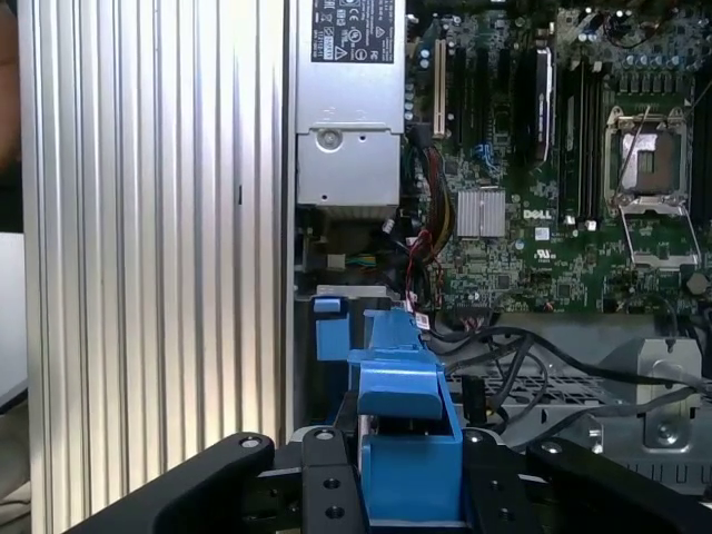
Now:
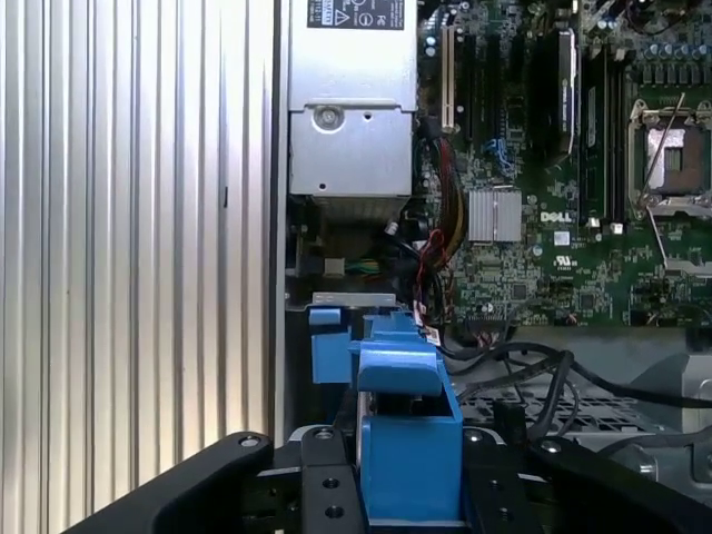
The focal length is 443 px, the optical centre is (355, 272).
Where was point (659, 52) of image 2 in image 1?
[635, 63]
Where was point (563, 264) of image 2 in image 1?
[543, 257]
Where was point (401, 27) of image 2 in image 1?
[391, 61]
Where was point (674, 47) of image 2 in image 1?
[649, 57]
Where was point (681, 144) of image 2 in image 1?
[653, 147]
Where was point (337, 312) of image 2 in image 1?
[338, 301]
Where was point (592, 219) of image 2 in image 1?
[568, 217]
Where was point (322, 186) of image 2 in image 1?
[324, 197]
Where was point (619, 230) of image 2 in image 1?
[592, 227]
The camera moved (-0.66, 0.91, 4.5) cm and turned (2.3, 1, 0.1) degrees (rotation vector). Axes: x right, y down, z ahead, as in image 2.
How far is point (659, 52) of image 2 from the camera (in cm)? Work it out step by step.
In image 1: (635, 63)
Lens distortion: small
Corrected for the turn = (635, 63) rotated by (-2.3, -1, -0.1) degrees = (619, 86)
Disparity in x = 619 - 659 = -40 px
Pixels from centre = 619 - 355 = 264 px
Depth = (focal length * move right - pixels from centre * move ahead) / disparity = (443 * (-0.66) - 264 * 4.5) / (-40) = (-292.38 - 1188) / (-40) = -1480.38 / (-40) = 37.0 cm
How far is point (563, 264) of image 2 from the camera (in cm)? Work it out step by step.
In image 1: (543, 257)
Lens distortion: small
Corrected for the turn = (543, 257) rotated by (-2.3, -1, -0.1) degrees = (534, 275)
Disparity in x = 534 - 563 = -29 px
Pixels from centre = 534 - 355 = 179 px
Depth = (focal length * move right - pixels from centre * move ahead) / disparity = (443 * (-0.66) - 179 * 4.5) / (-29) = (-292.38 - 805.5) / (-29) = -1097.88 / (-29) = 37.9 cm
